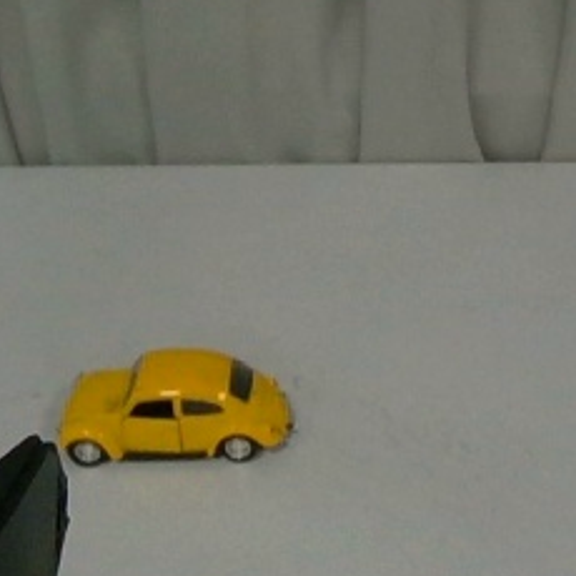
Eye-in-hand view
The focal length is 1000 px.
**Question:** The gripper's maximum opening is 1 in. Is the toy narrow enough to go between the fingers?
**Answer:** no

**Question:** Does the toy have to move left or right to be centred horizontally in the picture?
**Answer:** right

